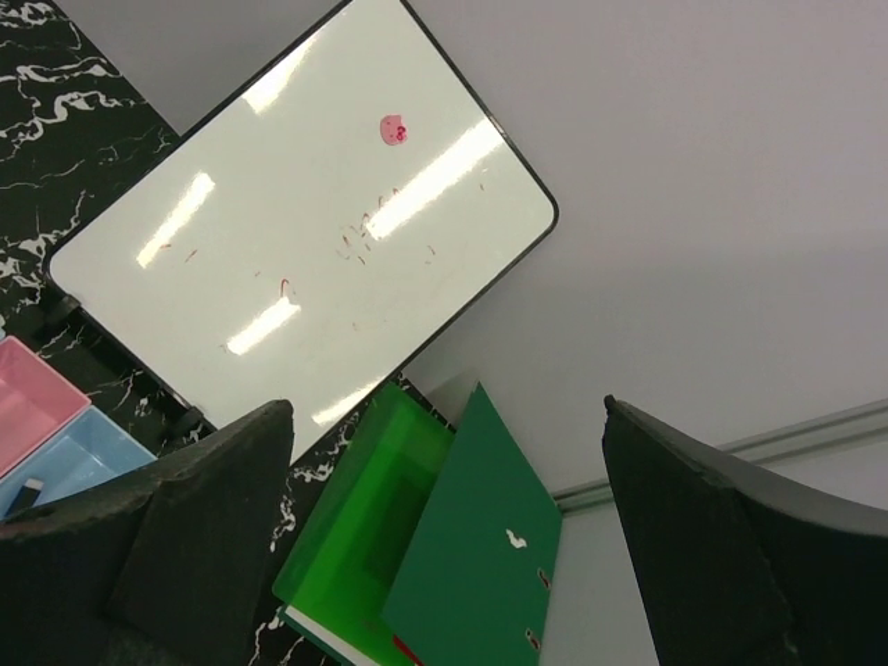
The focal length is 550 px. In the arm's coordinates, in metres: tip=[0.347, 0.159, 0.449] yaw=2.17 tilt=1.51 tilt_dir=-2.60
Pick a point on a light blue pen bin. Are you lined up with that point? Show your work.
Light blue pen bin: pixel (90, 451)
Spot straight below the gripper: (46, 608)
Gap right in the picture ~ -0.013 m (measured parallel to the ground, though from here the point appears right of the landing spot)
Gap up in the picture ~ 0.120 m
Picture right, in the arm's axes = (cos(yaw), sin(yaw)) = (cos(2.17), sin(2.17)) = (-0.564, 0.826)
Picture up, in the arm's axes = (-sin(yaw), cos(yaw)) = (-0.826, -0.564)
Move = gap right * picture right + gap up * picture up = -0.013 * (-0.564, 0.826) + 0.120 * (-0.826, -0.564) = (-0.092, -0.078) m
Target = tip + move = (0.347, 0.159) + (-0.092, -0.078) = (0.255, 0.081) m
Distance to move = sqrt((-0.092)**2 + (-0.078)**2) = 0.121 m
Lined up (within 0.02 m)? 0.121 >= 0.02, so no
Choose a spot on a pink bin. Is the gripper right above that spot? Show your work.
Pink bin: pixel (38, 401)
Spot straight below the gripper: (46, 608)
Gap right in the picture ~ -0.064 m
Gap up in the picture ~ 0.146 m
Picture right, in the arm's axes = (cos(yaw), sin(yaw)) = (cos(2.17), sin(2.17)) = (-0.564, 0.826)
Picture up, in the arm's axes = (-sin(yaw), cos(yaw)) = (-0.826, -0.564)
Move = gap right * picture right + gap up * picture up = -0.064 * (-0.564, 0.826) + 0.146 * (-0.826, -0.564) = (-0.084, -0.135) m
Target = tip + move = (0.347, 0.159) + (-0.084, -0.135) = (0.263, 0.024) m
Distance to move = sqrt((-0.084)**2 + (-0.135)**2) = 0.159 m
Lined up (within 0.02 m)? 0.159 >= 0.02, so no
